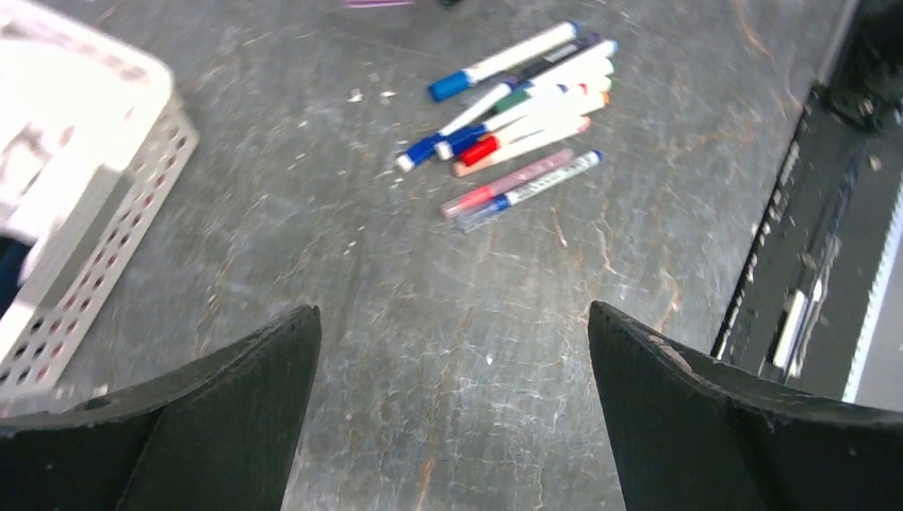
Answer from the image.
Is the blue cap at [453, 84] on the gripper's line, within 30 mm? No
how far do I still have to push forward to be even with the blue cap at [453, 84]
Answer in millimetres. 254
